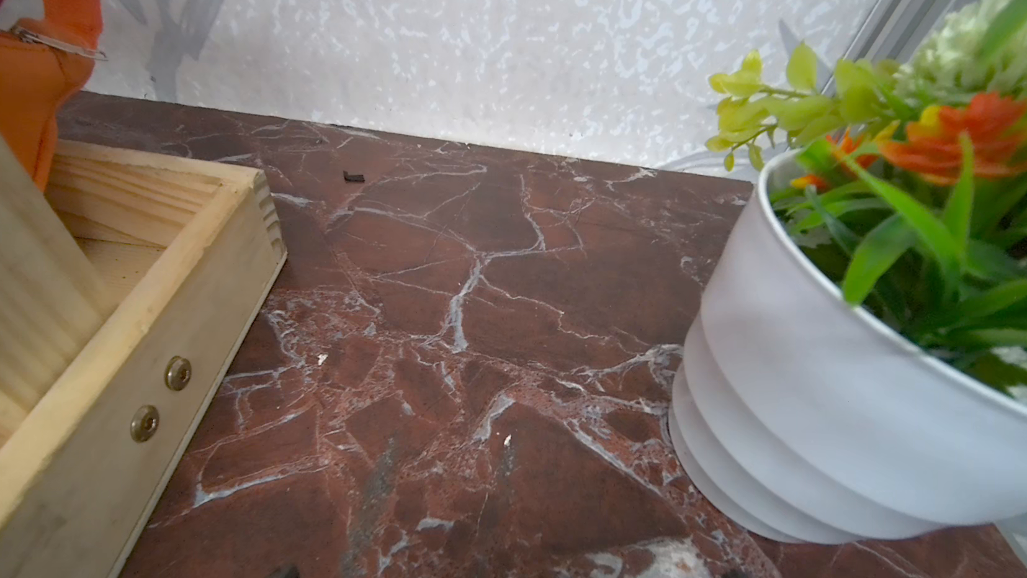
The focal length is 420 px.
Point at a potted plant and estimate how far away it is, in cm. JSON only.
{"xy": [892, 398], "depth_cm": 10.5}
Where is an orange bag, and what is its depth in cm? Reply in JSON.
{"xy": [28, 67], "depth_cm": 15.5}
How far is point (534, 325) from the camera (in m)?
0.250
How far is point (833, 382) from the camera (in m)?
0.115
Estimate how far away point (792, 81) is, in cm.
18.3
